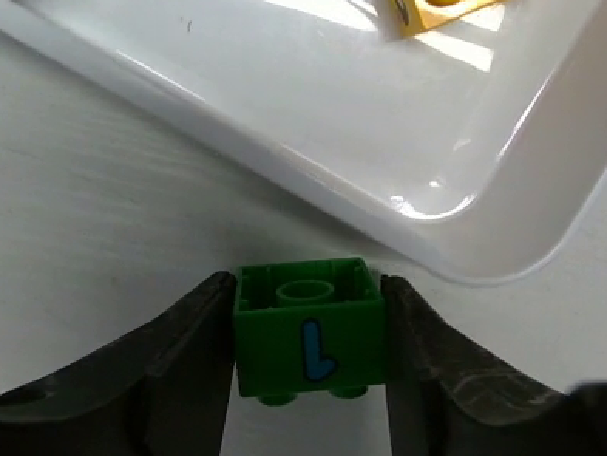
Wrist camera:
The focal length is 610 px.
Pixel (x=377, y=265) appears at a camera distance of 15.5 cm.
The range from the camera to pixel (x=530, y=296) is 16.0 cm.
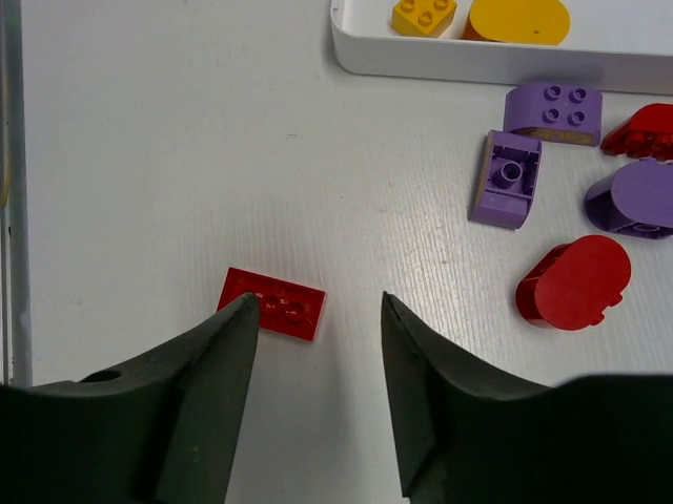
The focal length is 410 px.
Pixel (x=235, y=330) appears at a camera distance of 11.8 cm.
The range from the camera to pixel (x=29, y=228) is 29.9 cm.
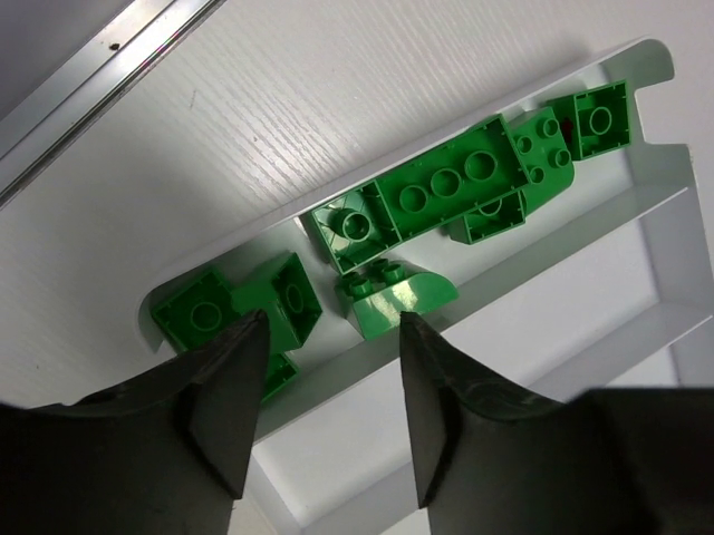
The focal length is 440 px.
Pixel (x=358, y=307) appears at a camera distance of 18.5 cm.
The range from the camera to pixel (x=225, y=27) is 18.0 cm.
